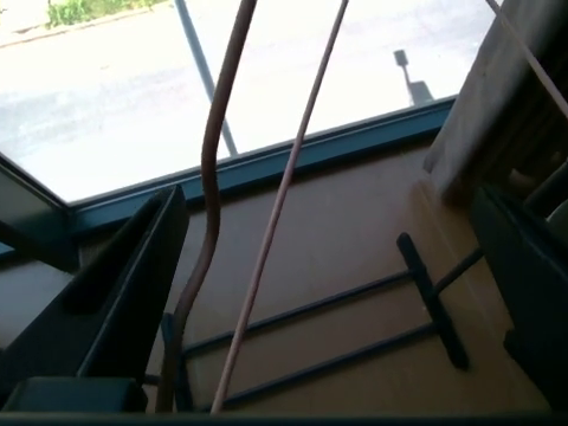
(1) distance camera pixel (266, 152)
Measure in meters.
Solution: Roughly 1.37 m
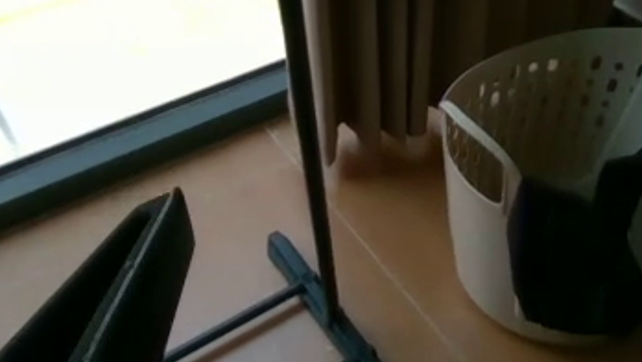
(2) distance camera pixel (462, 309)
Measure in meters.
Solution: Roughly 0.98 m
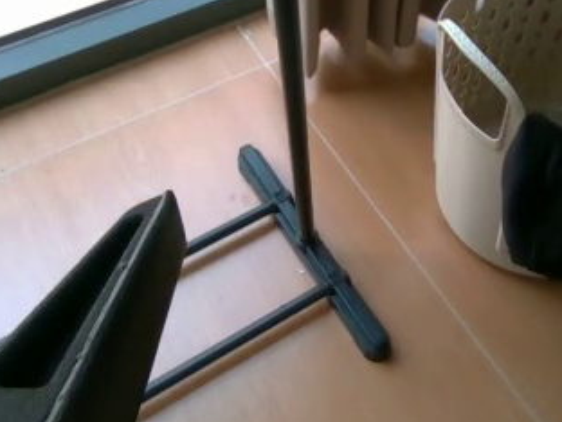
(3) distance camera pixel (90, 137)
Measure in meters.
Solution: Roughly 1.14 m
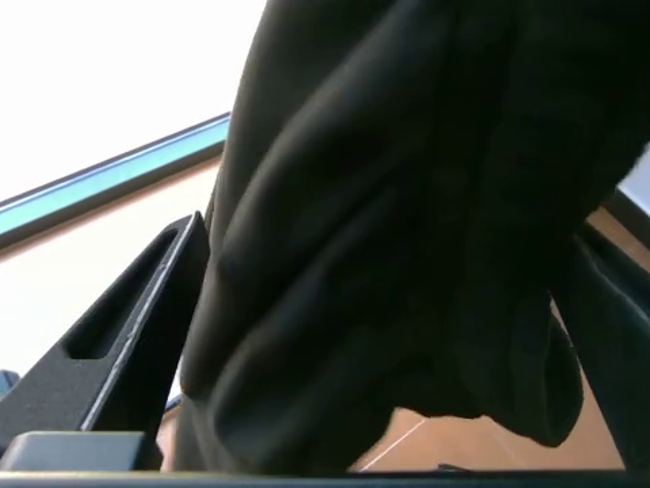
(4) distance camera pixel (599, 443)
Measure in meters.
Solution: Roughly 1.08 m
